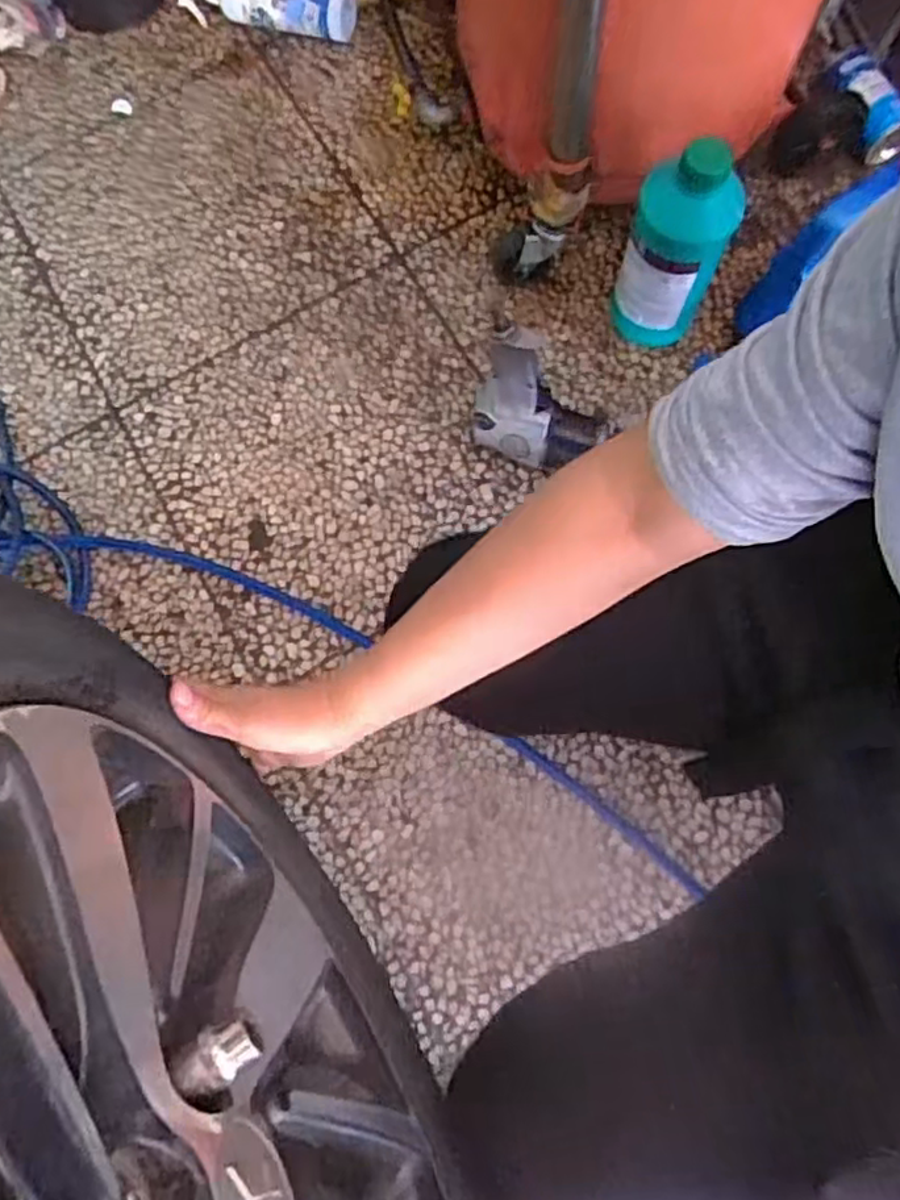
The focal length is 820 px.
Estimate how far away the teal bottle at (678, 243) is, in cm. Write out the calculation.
Edges: (723, 141), (625, 341)
Real size ≈ 23.1 cm
Size in the image = sqrt((723 - 625)^2 + (341 - 141)^2) = 223 px
Depth = focal length * real size / size in the image = 820 * 23.1 / 223 = 84.9 cm
